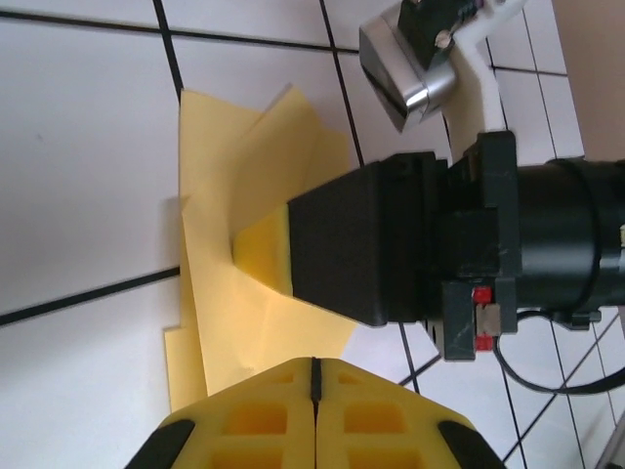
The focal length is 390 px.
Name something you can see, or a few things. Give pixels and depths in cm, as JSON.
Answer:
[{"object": "paper", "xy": [220, 323], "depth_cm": 16.4}]

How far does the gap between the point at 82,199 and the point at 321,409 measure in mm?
119

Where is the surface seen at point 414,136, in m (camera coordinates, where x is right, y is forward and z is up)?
(0.071, 0.263, 0.068)

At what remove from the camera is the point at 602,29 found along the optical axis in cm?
48.3

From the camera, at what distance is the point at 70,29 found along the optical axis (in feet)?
0.467

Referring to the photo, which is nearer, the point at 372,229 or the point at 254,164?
the point at 372,229

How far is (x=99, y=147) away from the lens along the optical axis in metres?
0.143

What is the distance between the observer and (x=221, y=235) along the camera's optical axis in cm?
16.9

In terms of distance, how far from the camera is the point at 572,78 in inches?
19.76

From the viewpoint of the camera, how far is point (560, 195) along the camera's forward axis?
5.04 inches

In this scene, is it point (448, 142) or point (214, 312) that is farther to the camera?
point (448, 142)

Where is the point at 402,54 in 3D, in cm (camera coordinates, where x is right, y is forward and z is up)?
(3.6, 15.1, 7.2)

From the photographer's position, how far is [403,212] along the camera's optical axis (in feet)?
0.426

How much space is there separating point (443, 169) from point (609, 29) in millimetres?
530

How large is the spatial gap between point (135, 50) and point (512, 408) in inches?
13.51

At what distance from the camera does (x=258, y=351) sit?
0.569 ft

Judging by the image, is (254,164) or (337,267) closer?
(337,267)

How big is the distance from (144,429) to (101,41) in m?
0.148
